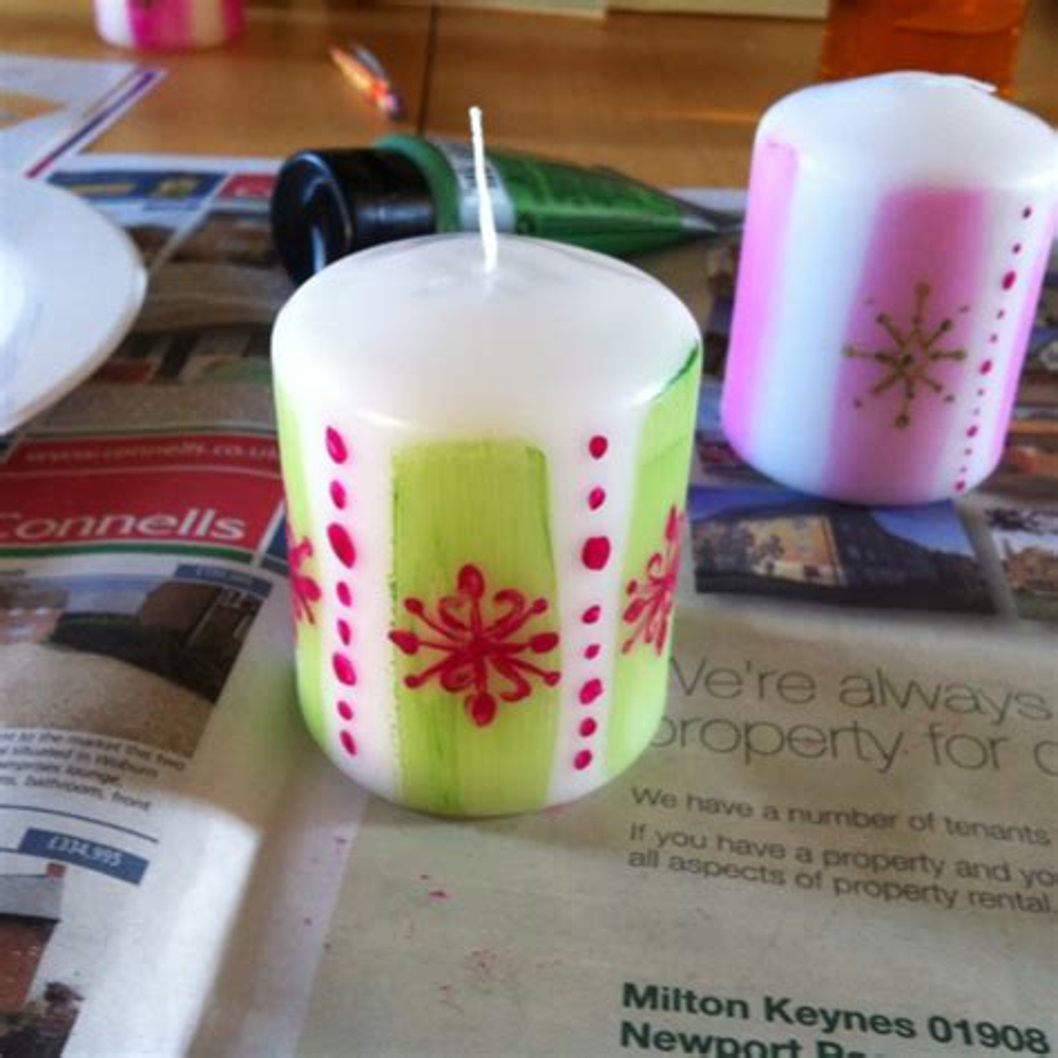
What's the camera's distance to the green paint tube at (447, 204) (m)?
0.46m
